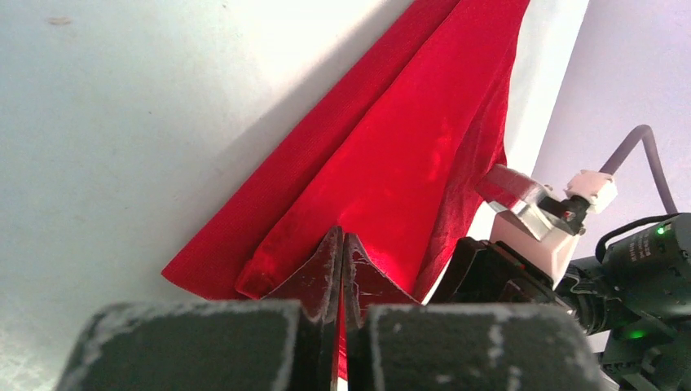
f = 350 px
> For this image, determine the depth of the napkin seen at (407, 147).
Roughly 0.169m.
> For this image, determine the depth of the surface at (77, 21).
Roughly 0.060m.
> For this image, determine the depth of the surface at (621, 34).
Roughly 0.454m.
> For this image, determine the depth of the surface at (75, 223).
Roughly 0.071m.
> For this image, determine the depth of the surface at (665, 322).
Roughly 0.231m.
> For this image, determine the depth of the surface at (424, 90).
Roughly 0.162m.
